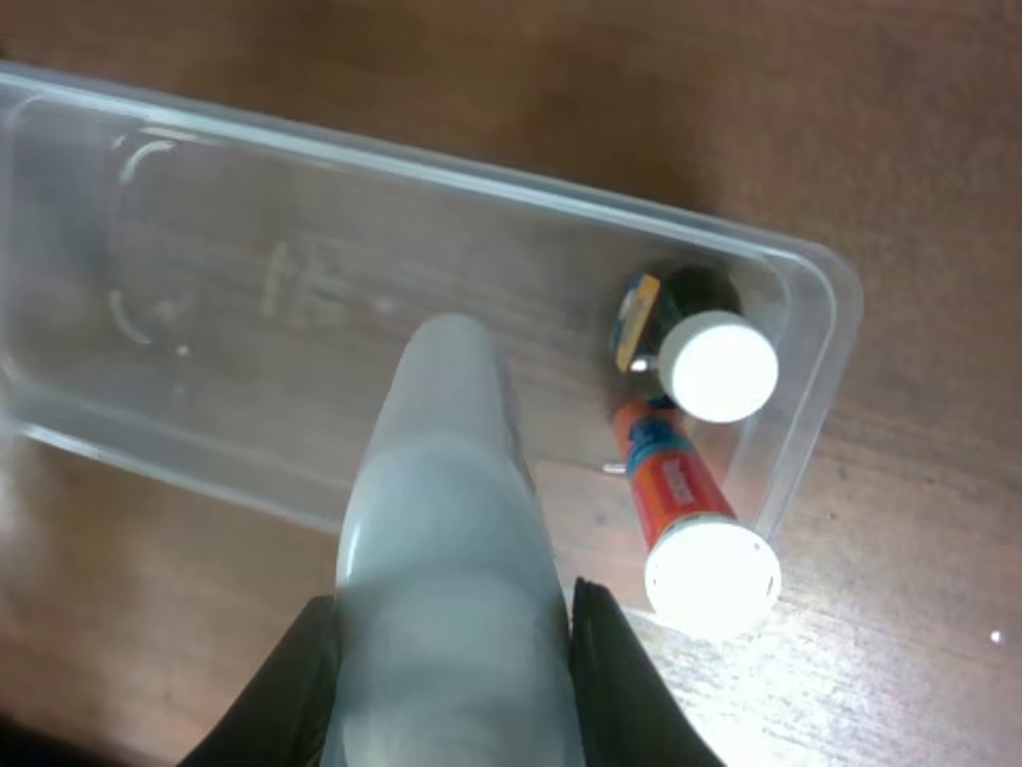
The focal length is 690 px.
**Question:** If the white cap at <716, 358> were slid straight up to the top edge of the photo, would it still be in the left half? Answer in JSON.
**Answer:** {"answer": "no"}

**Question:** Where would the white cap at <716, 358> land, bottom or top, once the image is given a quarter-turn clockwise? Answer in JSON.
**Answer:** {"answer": "bottom"}

